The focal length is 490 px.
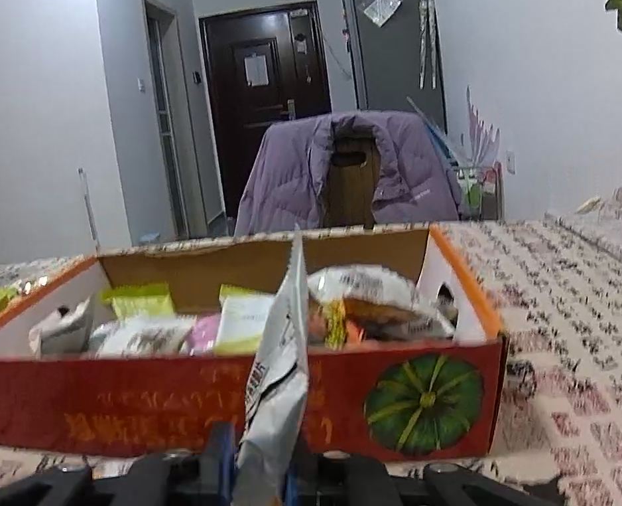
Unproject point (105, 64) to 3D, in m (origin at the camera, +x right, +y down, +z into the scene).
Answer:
(-1.155, -1.134, 2.566)

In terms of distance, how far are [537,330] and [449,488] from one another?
33.1 centimetres

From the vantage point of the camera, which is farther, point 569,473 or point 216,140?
point 216,140

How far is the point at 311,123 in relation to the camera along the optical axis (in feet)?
4.230

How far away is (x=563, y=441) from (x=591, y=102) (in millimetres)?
1193

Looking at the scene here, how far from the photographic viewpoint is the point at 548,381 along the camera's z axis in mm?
292

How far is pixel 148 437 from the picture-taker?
241 mm

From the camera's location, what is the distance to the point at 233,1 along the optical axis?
433.8cm

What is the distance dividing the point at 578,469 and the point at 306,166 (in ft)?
3.672

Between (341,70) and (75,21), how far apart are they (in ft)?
8.770

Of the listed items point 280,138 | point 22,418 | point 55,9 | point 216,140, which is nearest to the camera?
point 22,418

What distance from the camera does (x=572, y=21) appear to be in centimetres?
112.2

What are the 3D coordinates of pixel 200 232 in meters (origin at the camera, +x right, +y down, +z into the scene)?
(-0.939, -0.187, 4.164)

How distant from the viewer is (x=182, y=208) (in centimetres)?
392.4

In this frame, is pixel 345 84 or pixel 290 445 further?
pixel 345 84

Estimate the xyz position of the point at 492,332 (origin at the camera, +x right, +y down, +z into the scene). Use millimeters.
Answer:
(87, 36, 223)

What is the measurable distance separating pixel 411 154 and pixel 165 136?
2.885 meters

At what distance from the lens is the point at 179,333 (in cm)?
28.4

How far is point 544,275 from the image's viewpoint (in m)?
0.488

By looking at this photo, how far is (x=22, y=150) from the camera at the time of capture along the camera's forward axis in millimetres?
2660

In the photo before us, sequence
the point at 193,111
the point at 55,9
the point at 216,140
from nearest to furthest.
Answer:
1. the point at 55,9
2. the point at 193,111
3. the point at 216,140

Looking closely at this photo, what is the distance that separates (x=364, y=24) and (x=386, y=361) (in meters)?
3.061

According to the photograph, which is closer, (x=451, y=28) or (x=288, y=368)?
(x=288, y=368)
